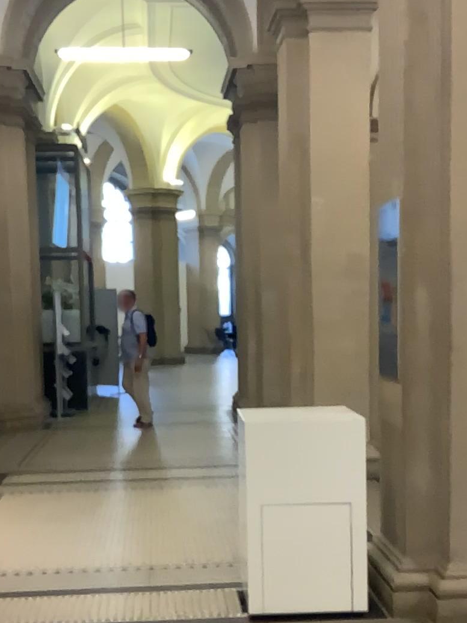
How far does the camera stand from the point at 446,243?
15.5 feet

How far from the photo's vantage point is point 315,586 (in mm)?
4687

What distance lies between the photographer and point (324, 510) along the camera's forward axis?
15.4 feet

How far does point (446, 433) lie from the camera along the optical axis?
4772 mm

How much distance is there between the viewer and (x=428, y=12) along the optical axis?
191 inches

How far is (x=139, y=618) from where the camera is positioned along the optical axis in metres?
4.67

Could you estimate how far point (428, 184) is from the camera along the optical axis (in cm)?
483

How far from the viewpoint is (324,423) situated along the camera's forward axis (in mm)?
4783
